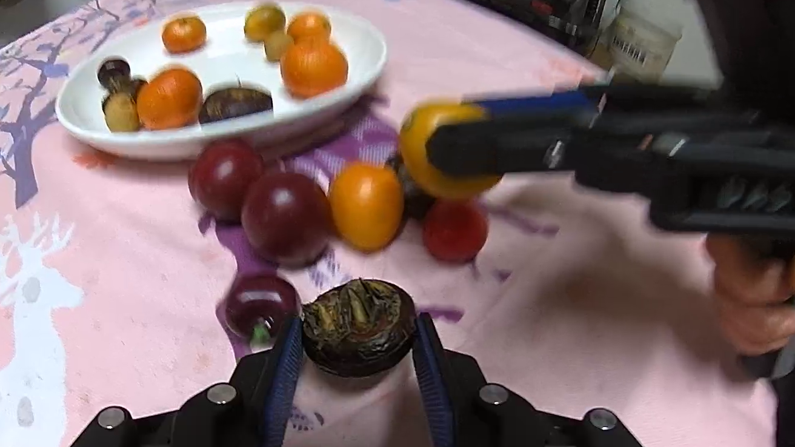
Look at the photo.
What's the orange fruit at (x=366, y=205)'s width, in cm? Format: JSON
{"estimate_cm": 3.3}
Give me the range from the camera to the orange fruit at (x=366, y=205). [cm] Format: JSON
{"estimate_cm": 15.5}
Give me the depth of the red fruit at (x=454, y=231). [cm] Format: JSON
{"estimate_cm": 15.7}
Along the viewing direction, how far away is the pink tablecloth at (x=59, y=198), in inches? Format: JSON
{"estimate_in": 6.8}
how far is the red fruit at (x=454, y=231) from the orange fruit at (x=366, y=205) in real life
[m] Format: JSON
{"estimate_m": 0.040}
